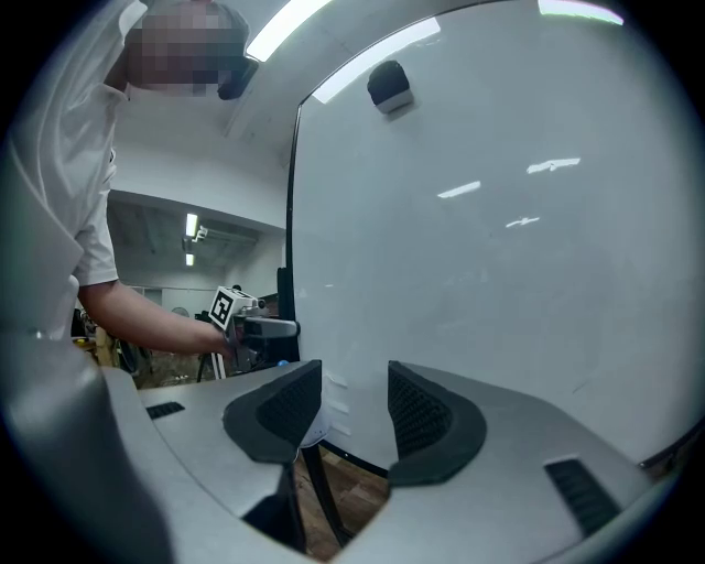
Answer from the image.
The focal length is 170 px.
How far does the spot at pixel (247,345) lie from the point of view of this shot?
26.4 cm
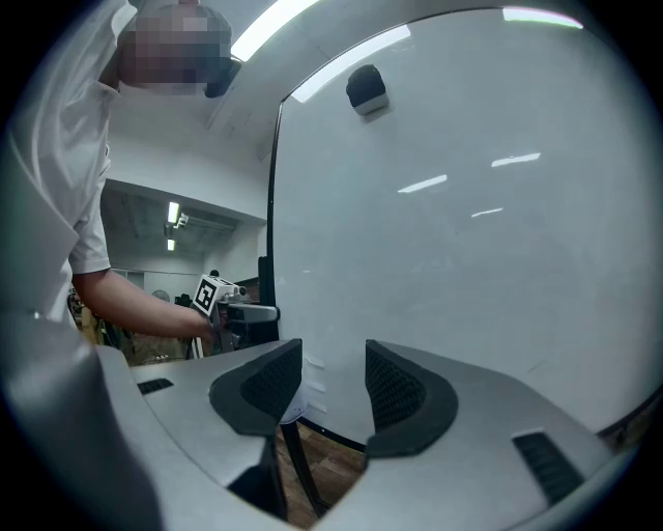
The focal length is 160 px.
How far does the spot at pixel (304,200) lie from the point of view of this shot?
25.8 cm
